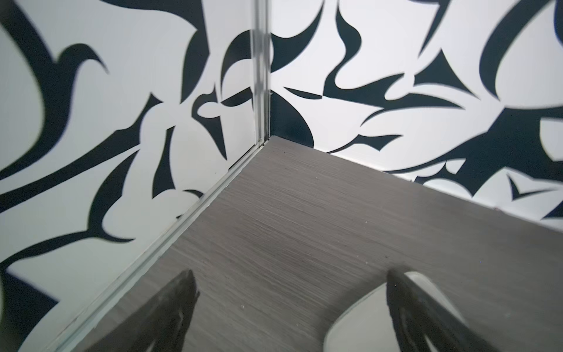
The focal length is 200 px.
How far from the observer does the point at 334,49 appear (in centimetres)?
40.0

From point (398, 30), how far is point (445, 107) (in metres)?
0.166

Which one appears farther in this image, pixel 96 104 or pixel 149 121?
pixel 149 121

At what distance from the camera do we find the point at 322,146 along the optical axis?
20.73 inches

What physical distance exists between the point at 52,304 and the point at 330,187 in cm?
43.4

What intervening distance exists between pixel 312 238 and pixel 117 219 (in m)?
0.292

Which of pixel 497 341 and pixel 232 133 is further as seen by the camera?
pixel 232 133

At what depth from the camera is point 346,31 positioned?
37.7 cm

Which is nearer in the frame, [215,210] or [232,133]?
[215,210]

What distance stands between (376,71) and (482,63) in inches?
6.48

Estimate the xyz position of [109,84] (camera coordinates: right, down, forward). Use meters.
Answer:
(-0.208, -0.093, 0.230)

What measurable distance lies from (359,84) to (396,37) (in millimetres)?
95

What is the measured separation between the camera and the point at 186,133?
35.5 centimetres

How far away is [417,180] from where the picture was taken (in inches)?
18.73

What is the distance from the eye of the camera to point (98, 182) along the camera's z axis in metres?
0.249

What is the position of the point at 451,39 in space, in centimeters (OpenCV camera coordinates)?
(27.6, -20.4, 33.0)

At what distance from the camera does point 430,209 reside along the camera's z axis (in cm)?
39.3

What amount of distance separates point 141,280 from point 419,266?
0.400 m

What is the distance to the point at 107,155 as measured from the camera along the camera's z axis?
0.820 feet

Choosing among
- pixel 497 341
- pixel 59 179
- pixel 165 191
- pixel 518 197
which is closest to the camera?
pixel 59 179

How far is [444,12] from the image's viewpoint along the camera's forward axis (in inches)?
12.51

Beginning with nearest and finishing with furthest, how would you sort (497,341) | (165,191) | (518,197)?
(497,341), (165,191), (518,197)

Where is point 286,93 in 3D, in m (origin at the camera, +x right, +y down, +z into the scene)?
(0.000, -0.176, 0.487)
